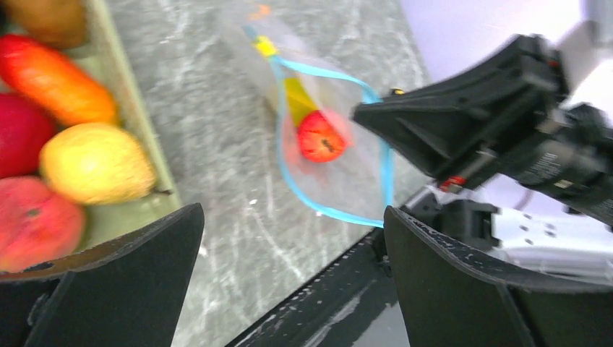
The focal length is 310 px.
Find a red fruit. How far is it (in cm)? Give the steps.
Position in the image: (26, 124)
Edges: (27, 100), (27, 173)
Apparent span = 173 - 100 = 73 px
Real span ≈ 6.1 cm
Depth = focal length * real span / apparent span = 310 * 6.1 / 73 = 25.9 cm
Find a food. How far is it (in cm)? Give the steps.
Position in the image: (39, 71)
Edges: (41, 105), (72, 62)
Apparent span = sqrt((72 - 41)^2 + (105 - 62)^2) = 53 px
Real span ≈ 4.7 cm
Depth = focal length * real span / apparent span = 310 * 4.7 / 53 = 27.5 cm
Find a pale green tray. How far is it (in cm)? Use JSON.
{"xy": [113, 220], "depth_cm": 31.9}
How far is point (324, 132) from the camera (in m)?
0.375
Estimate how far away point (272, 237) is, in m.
0.418
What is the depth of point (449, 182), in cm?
22.9
